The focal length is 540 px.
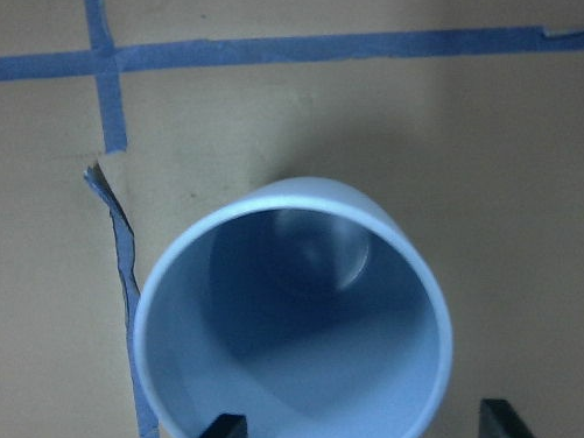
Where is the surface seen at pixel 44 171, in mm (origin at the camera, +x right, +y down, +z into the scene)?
(-107, -20, 239)

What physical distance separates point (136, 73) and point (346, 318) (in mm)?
132

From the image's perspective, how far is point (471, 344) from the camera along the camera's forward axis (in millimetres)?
238

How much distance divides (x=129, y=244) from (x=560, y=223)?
186mm

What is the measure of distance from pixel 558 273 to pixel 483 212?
4.3 cm

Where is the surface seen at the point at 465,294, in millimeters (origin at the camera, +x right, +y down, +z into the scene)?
(76, 33, 233)

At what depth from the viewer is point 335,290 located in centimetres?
23.5

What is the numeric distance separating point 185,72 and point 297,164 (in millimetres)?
59

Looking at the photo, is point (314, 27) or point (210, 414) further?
point (314, 27)

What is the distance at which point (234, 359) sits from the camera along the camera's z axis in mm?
188

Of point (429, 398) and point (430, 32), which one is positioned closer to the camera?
point (429, 398)

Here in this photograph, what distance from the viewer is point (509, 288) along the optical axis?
0.231m

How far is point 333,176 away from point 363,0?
0.230 ft

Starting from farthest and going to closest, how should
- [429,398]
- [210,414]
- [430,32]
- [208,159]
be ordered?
[208,159]
[430,32]
[210,414]
[429,398]

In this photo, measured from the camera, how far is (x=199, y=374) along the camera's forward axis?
172mm

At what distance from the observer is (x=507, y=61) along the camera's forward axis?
211 millimetres

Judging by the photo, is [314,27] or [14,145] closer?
[314,27]

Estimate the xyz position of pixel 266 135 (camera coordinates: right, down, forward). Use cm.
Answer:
(-1.1, -3.5, 22.7)

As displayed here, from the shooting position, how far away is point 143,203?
0.238m

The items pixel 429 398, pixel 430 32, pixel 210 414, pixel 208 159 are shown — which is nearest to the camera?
pixel 429 398

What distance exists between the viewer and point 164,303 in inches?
6.29

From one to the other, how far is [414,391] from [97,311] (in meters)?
0.161

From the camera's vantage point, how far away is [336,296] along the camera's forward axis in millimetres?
234
